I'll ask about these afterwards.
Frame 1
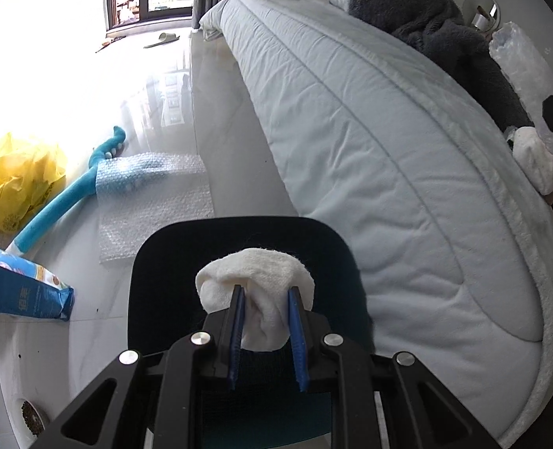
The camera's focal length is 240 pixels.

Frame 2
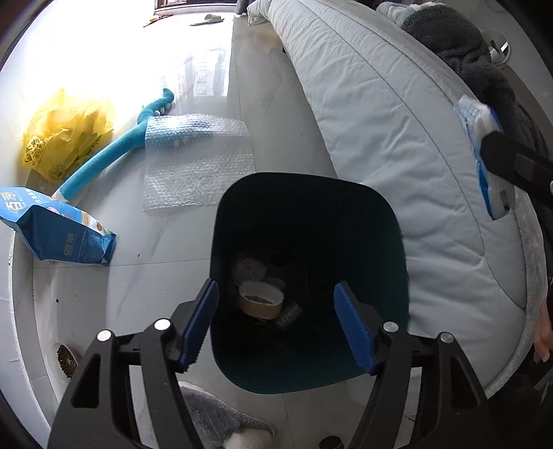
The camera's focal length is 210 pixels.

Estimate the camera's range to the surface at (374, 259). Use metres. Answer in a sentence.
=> Seen from the camera, the surface at (374, 259) lies at a depth of 0.279m.
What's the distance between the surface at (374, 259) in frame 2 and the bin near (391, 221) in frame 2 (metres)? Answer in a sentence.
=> Measured in 3D, the distance from the surface at (374, 259) in frame 2 to the bin near (391, 221) in frame 2 is 0.064m.
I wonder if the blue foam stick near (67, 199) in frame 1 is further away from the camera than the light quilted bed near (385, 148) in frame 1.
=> Yep.
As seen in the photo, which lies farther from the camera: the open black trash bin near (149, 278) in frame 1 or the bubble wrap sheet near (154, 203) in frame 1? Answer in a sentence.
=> When the open black trash bin near (149, 278) in frame 1 and the bubble wrap sheet near (154, 203) in frame 1 are compared by camera distance, the farther is the bubble wrap sheet.
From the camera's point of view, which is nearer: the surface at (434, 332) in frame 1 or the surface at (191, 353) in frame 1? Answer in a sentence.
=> Depth-wise, of the surface at (434, 332) in frame 1 and the surface at (191, 353) in frame 1, the nearer is the surface at (191, 353) in frame 1.
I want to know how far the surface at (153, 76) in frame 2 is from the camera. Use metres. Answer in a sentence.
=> From the lens, the surface at (153, 76) in frame 2 is about 0.597m away.
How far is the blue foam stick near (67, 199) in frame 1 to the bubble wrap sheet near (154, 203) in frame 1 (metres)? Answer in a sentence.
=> Taking depth into account, the blue foam stick near (67, 199) in frame 1 and the bubble wrap sheet near (154, 203) in frame 1 are 0.246m apart.
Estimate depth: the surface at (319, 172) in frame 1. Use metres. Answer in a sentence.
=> The surface at (319, 172) in frame 1 is at a depth of 0.301m.
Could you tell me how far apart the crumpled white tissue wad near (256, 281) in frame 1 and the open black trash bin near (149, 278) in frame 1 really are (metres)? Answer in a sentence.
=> In the real scene, the crumpled white tissue wad near (256, 281) in frame 1 and the open black trash bin near (149, 278) in frame 1 are separated by 0.131m, point to point.
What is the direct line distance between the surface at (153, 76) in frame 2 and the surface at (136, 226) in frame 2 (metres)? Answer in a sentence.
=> The distance of the surface at (153, 76) in frame 2 from the surface at (136, 226) in frame 2 is about 0.668m.
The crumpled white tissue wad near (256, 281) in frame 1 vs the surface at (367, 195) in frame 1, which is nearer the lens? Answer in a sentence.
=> In the depth comparison of the crumpled white tissue wad near (256, 281) in frame 1 and the surface at (367, 195) in frame 1, the closer one is the crumpled white tissue wad near (256, 281) in frame 1.
